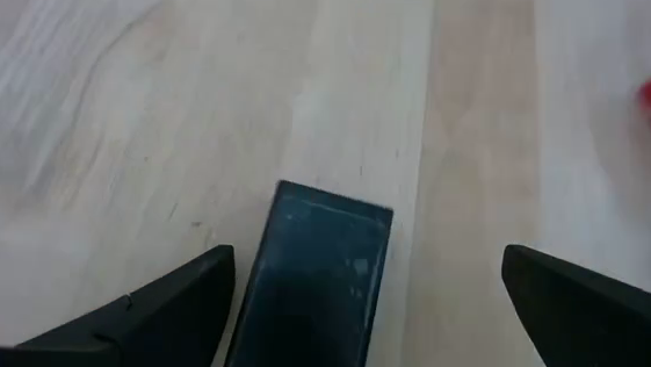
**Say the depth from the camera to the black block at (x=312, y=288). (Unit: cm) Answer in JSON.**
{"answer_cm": 8.0}

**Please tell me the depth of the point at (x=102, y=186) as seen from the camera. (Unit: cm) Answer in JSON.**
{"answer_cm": 9.2}

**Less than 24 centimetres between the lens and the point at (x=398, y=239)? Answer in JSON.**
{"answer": true}

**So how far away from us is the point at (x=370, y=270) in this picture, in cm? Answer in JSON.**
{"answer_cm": 8.3}

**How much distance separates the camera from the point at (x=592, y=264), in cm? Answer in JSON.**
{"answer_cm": 11.0}

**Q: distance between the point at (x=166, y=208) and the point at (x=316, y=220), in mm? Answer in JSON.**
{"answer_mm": 39}

